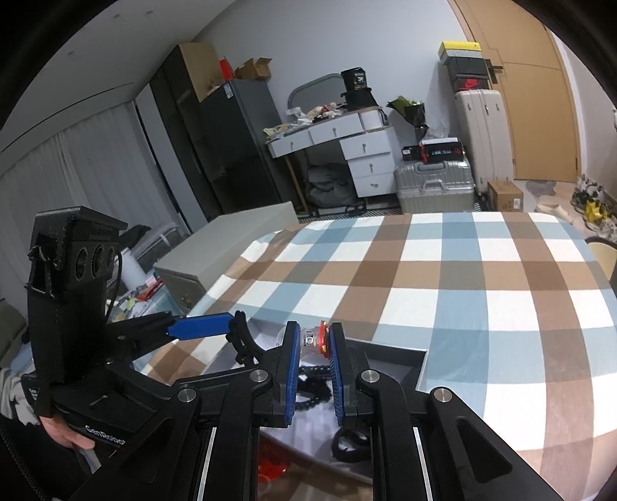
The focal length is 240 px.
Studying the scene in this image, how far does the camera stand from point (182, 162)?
233.7 centimetres

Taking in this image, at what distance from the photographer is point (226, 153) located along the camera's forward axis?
1930 mm

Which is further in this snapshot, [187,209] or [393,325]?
[187,209]

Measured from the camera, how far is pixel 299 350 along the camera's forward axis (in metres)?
0.10

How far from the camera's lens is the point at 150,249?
1408 millimetres

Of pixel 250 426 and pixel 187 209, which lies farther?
pixel 187 209

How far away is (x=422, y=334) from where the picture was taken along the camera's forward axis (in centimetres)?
22.7

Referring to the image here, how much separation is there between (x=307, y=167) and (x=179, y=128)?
63.27 inches

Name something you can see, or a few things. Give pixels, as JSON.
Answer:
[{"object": "box", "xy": [418, 376]}]

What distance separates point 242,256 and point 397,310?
38.2 cm

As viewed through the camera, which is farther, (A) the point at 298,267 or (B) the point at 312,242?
(B) the point at 312,242

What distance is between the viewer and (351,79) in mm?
1196

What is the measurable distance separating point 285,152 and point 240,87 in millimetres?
756

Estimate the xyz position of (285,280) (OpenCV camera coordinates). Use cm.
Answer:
(-5.2, 2.2, 40.9)

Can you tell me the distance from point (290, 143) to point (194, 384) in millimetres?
1869

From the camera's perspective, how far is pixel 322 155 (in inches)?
79.56

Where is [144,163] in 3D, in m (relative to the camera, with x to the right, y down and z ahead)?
(-2.406, -1.467, 2.481)

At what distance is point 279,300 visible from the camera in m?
0.37
